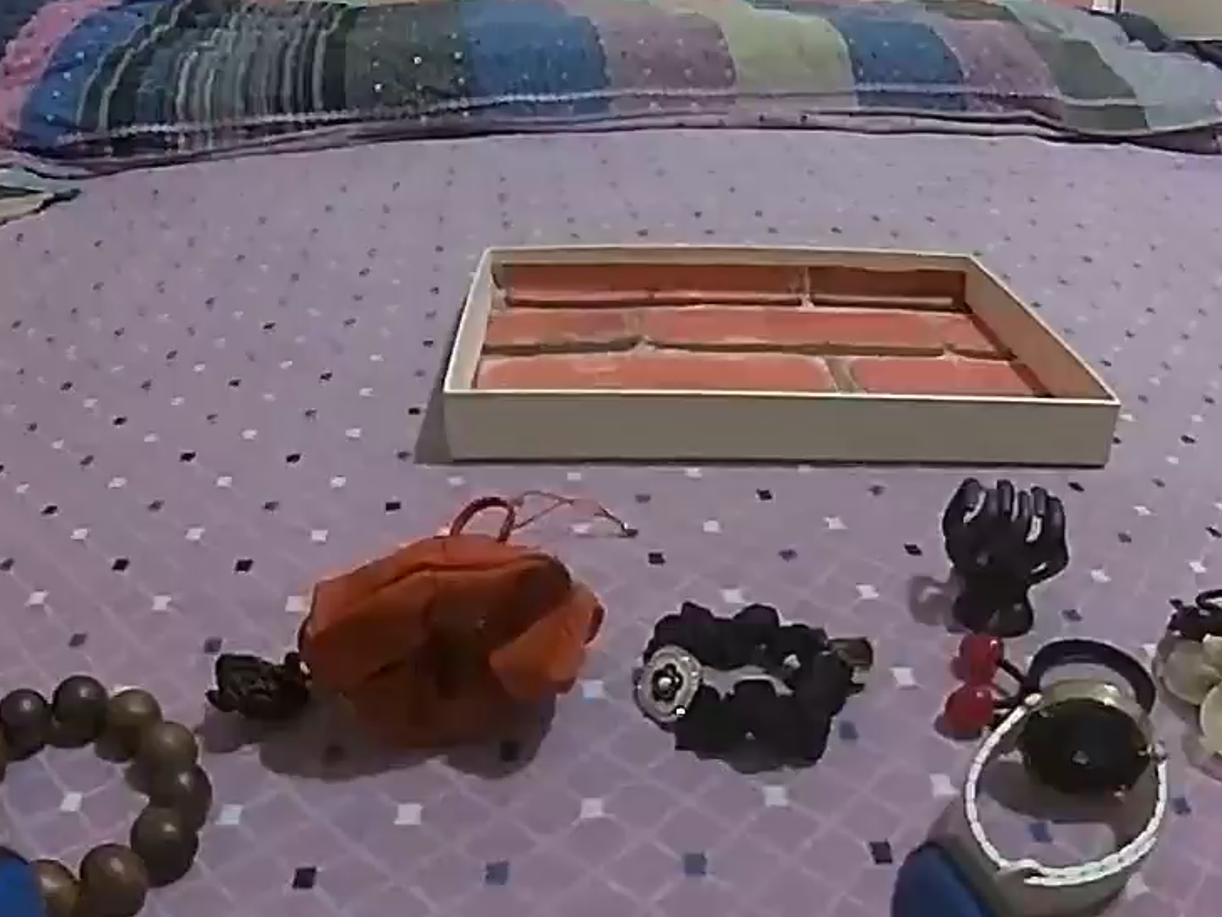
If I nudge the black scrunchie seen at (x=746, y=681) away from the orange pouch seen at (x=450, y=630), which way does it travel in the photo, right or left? right
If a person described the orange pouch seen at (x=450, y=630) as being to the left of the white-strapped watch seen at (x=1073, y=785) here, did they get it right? yes
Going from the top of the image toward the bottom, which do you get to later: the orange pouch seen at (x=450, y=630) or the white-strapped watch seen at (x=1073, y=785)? the white-strapped watch
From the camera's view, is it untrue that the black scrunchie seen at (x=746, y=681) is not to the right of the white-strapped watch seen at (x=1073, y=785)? no
